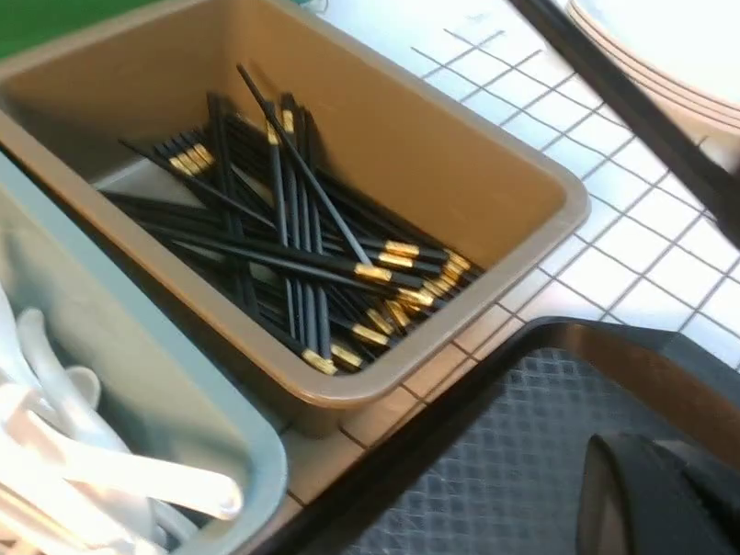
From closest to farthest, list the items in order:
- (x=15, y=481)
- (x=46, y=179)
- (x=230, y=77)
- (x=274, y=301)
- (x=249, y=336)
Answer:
(x=15, y=481)
(x=249, y=336)
(x=46, y=179)
(x=274, y=301)
(x=230, y=77)

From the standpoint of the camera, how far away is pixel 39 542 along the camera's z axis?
312mm

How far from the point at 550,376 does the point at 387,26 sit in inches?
15.13

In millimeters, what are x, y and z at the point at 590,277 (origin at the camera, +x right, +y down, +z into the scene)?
(145, 0, 556)

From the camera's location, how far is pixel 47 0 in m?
0.473

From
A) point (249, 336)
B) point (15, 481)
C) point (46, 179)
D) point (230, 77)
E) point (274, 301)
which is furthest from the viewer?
point (230, 77)

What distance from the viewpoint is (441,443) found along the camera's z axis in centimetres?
44.3

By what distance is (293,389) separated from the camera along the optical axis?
0.351 metres

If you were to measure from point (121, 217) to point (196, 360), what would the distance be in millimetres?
95

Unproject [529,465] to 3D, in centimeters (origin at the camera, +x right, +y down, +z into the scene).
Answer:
(8.4, 9.9, 44.2)

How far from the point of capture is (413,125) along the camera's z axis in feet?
1.728

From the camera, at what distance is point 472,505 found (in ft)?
1.379

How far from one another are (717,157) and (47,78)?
1.663 feet

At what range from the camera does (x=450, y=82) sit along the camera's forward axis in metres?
0.688

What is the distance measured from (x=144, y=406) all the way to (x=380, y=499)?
126mm

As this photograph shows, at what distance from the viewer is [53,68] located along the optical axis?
1.564 feet

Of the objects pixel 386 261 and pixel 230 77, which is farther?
pixel 230 77

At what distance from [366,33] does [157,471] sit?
506mm

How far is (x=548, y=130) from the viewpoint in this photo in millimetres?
662

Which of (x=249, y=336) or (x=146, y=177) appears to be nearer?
(x=249, y=336)

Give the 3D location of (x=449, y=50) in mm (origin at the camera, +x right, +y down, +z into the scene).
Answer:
(69, -196, 721)

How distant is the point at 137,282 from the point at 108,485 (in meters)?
0.116

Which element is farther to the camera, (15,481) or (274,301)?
(274,301)
